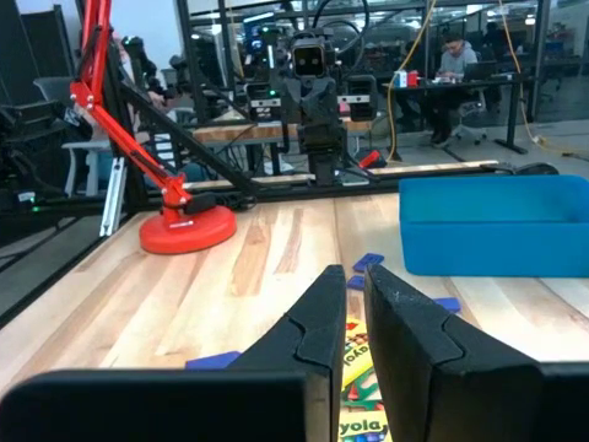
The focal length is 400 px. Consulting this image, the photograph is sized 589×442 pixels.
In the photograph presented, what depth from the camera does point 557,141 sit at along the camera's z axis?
3.987 meters

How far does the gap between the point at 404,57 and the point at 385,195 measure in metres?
3.523

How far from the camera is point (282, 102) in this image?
0.559 metres

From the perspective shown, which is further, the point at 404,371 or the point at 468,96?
the point at 468,96

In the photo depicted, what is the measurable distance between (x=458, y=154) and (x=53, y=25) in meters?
3.492

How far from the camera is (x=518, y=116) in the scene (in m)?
4.351

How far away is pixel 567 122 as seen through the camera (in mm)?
4114

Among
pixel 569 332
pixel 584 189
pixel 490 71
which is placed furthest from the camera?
pixel 490 71

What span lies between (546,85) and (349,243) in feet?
15.081

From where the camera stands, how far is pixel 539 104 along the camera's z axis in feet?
13.565

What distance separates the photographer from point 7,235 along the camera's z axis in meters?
3.304

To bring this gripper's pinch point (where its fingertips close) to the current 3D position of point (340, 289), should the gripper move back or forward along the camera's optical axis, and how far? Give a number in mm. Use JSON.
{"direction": "back", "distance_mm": 19}

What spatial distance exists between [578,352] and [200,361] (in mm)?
324

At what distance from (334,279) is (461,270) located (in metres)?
0.396

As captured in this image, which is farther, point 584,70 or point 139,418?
point 584,70

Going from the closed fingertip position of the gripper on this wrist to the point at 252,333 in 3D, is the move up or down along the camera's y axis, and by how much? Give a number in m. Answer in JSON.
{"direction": "down", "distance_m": 0.091}

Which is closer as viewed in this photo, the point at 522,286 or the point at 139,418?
the point at 139,418

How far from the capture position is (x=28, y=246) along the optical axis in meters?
3.324

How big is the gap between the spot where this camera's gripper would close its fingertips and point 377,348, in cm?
2.0

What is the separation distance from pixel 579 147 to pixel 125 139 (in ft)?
14.378

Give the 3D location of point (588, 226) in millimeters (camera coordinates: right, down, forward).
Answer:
(302, 6, 387)

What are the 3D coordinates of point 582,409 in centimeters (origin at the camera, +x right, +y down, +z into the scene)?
(2.6, 1.7, 3.4)

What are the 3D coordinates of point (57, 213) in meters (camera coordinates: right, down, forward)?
(-0.474, -0.016, 0.833)

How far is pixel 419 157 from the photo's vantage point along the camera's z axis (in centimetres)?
378.4

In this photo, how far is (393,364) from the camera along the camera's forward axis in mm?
81

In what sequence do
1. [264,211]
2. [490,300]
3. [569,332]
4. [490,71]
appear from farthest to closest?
[490,71]
[264,211]
[490,300]
[569,332]

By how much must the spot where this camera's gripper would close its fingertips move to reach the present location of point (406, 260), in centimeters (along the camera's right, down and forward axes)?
(11.3, 2.8, 35.0)
